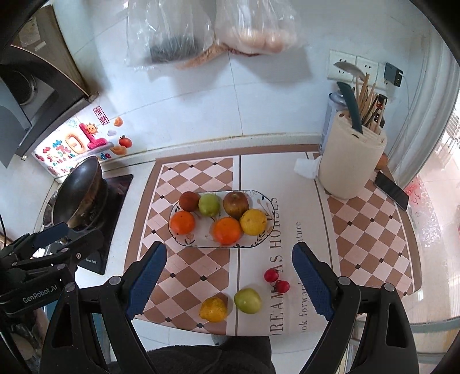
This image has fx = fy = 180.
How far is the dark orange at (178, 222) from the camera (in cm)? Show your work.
True span ≈ 6.6 cm
Edges: (169, 222), (195, 222)
Span in the image = 195 - 169 = 26 px
Depth = focal length × true span / span in the image = 180 × 6.6 / 26 = 45.7 cm
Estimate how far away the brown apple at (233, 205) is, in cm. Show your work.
True span ≈ 6.2 cm
Edges: (227, 213), (244, 194)
Span in the image = √((244 - 227)² + (213 - 194)²) = 25 px
Depth = focal length × true span / span in the image = 180 × 6.2 / 25 = 44.6 cm
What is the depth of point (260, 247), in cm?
41.1
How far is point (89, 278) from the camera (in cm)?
41.6
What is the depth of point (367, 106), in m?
0.263
